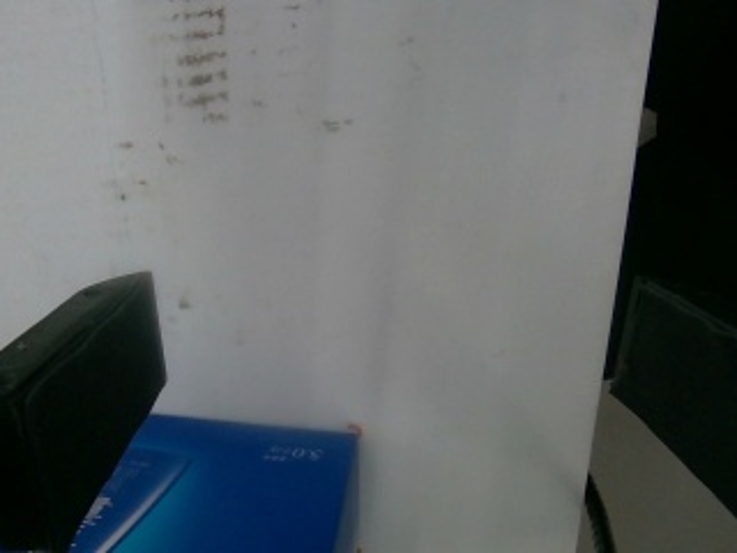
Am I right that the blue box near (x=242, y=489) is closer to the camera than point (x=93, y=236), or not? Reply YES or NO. YES.
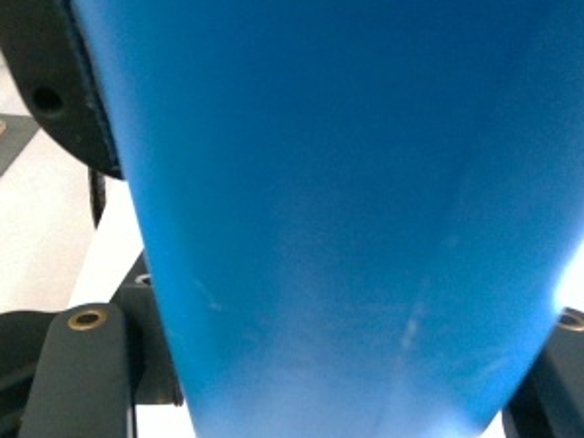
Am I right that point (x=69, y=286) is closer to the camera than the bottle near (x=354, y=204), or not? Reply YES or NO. NO.
